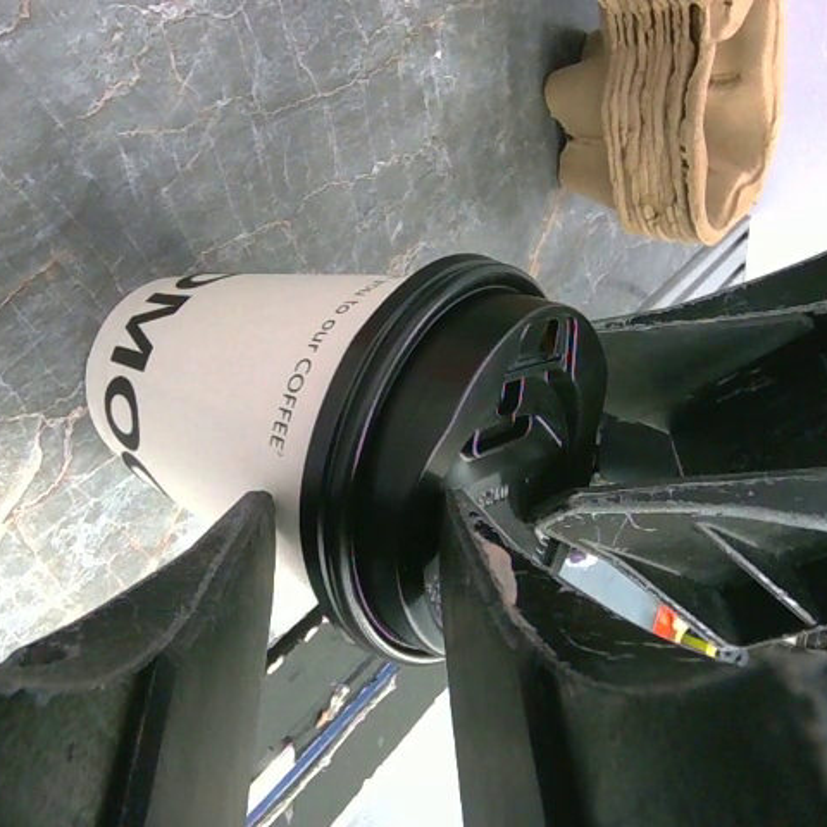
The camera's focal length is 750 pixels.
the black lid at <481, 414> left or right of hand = Right
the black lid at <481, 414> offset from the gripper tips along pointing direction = 0.4 inches
